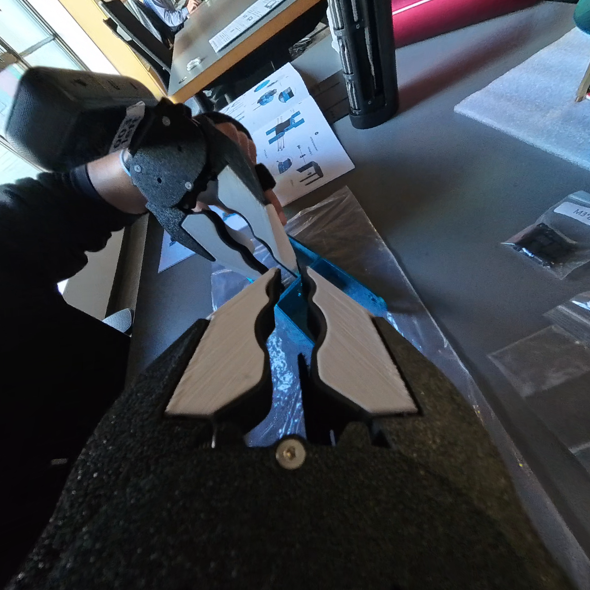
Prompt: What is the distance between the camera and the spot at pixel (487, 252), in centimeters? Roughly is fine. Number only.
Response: 18

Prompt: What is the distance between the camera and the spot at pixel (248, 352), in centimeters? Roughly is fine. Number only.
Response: 8

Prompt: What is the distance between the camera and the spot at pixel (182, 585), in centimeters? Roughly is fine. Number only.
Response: 4

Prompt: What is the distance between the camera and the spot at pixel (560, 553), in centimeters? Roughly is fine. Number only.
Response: 11

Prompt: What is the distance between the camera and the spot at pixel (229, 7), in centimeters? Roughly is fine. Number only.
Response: 113

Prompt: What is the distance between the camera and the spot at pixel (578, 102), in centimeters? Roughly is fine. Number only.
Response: 20

